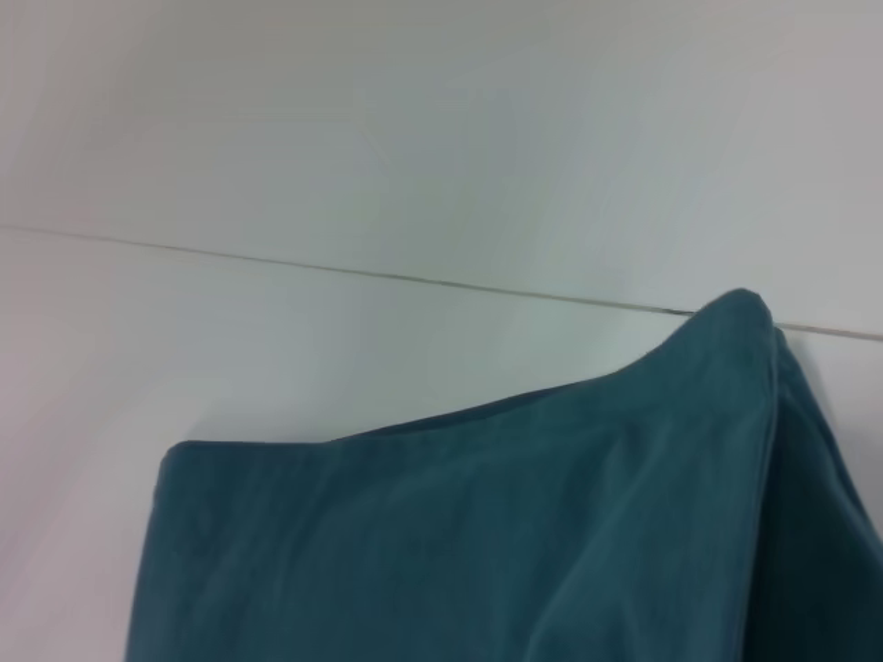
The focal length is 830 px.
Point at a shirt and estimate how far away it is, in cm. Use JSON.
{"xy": [483, 537], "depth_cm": 31.9}
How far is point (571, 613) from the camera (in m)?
0.29
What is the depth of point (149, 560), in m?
0.35
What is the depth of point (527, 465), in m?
0.33
